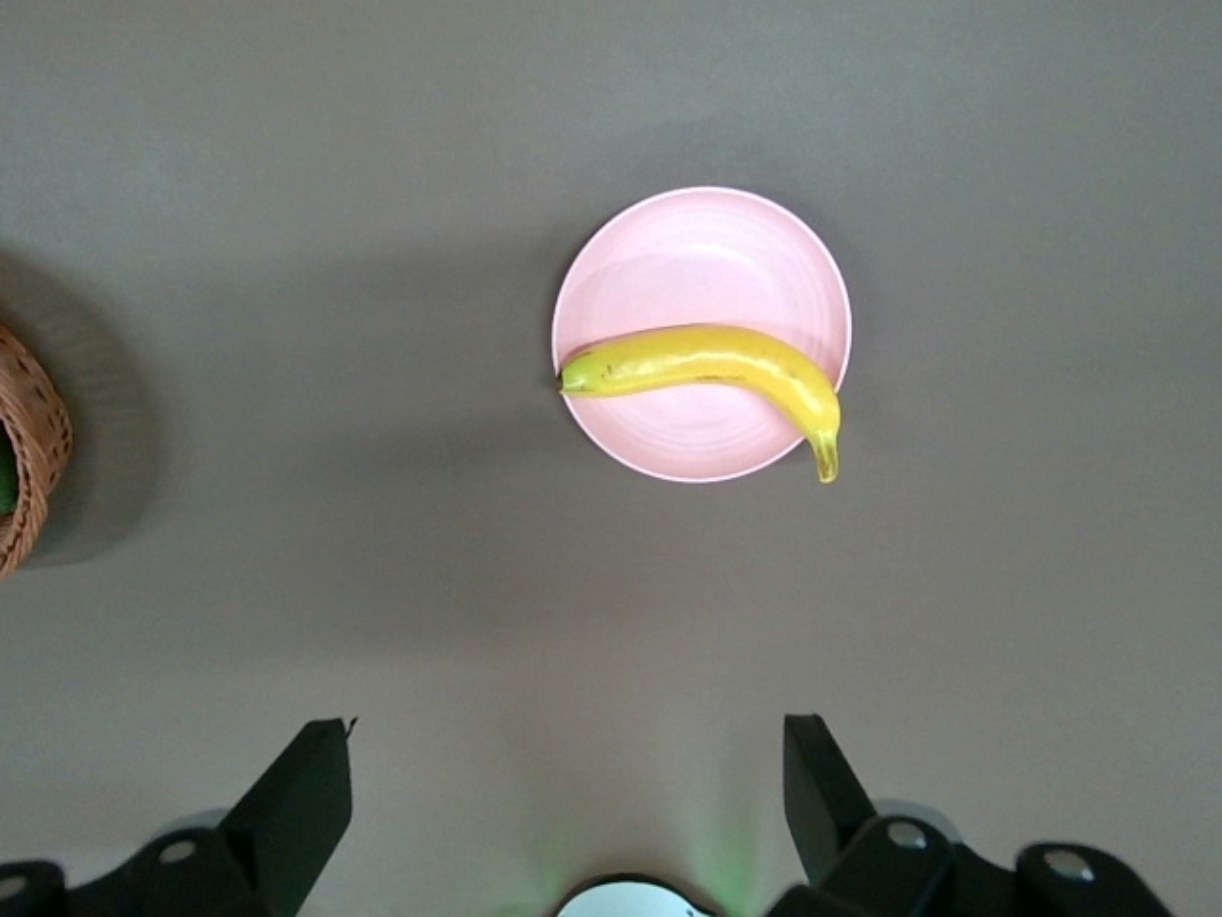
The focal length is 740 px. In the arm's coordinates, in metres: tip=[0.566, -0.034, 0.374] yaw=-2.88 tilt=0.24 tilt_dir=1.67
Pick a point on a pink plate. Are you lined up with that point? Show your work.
Pink plate: pixel (722, 256)
Where the gripper would land: (612, 374)
Error right in the picture ≈ 0.072 m
Error up in the picture ≈ 0.070 m
Picture right, in the arm's axes = (cos(yaw), sin(yaw)) = (cos(-2.88), sin(-2.88)) = (-0.966, -0.259)
Picture up, in the arm's axes = (-sin(yaw), cos(yaw)) = (0.259, -0.966)
Move = error right × picture right + error up × picture up = 0.072 × (-0.966, -0.259) + 0.070 × (0.259, -0.966) = (-0.051, -0.086) m
Target = tip + move = (0.566, -0.034) + (-0.051, -0.086) = (0.515, -0.120) m
Distance to move = √((-0.051)² + (-0.086)²) = 0.100 m
Lined up (within 0.02 m)? 0.100 ≥ 0.02, so no
